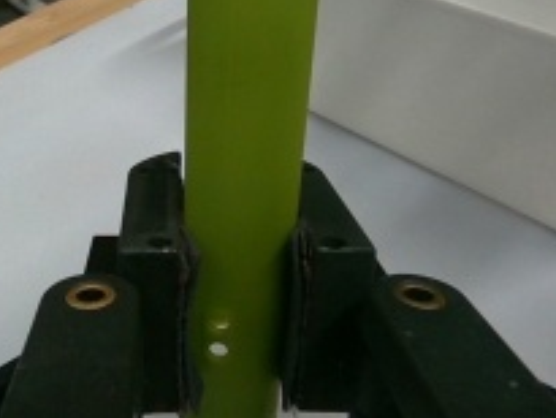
Seen from the camera, which is farther off, the spot at (326, 172) or the spot at (215, 405)?
Answer:
The more distant is the spot at (326, 172).
Seen from the camera, which is farther off, the spot at (546, 36) or the spot at (343, 131)?
Answer:
The more distant is the spot at (343, 131).
Seen from the camera, which is farther off, the spot at (139, 23) or the spot at (389, 169)?
Answer:
The more distant is the spot at (139, 23).
is the spot at (120, 71) closer than 30 cm to the camera
True or false?
Answer:
false
The spot at (139, 23) is how far from the spot at (546, 36)?
Answer:
Close to 29.6 cm.
